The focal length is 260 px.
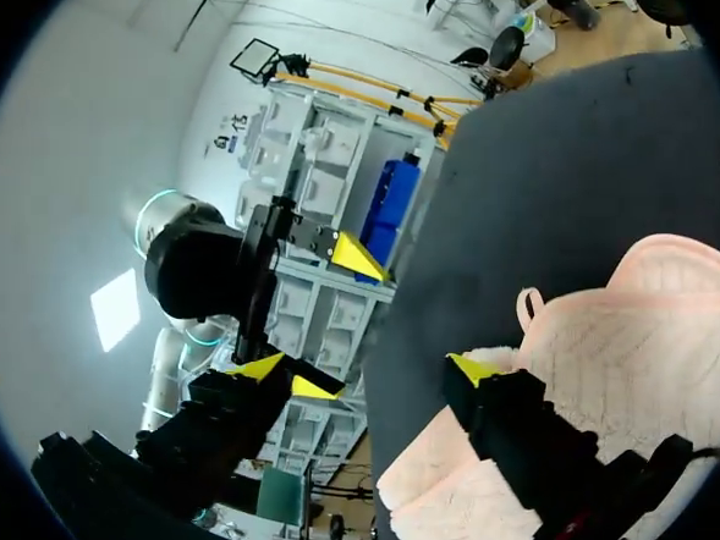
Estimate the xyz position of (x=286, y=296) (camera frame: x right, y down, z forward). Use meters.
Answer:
(-0.542, 0.193, 1.845)

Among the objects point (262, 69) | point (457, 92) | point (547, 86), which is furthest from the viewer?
point (457, 92)

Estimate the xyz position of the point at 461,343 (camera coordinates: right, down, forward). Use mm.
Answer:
(123, 90, 288)

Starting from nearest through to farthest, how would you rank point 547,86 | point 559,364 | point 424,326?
1. point 559,364
2. point 547,86
3. point 424,326

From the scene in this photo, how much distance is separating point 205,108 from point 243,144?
61.5 cm

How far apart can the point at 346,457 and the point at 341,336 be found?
2.184 m

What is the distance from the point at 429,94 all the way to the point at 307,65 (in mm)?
997

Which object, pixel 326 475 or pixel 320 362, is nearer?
pixel 320 362

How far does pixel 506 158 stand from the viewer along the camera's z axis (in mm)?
270

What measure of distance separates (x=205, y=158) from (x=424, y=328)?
232.0 cm

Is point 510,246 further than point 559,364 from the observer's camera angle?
Yes

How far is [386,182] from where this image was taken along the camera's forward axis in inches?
68.76

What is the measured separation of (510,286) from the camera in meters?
0.229

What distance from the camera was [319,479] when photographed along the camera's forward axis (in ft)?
9.973

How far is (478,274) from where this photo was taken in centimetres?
29.3

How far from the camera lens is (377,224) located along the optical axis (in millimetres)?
1747

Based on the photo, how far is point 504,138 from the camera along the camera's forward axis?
281 mm

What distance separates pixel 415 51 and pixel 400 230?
1560mm

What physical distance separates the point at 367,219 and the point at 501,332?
184.0cm

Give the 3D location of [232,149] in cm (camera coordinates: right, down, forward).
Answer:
(-108.4, -101.6, 182.2)

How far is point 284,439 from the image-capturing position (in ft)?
9.235

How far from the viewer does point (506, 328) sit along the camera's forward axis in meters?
0.218
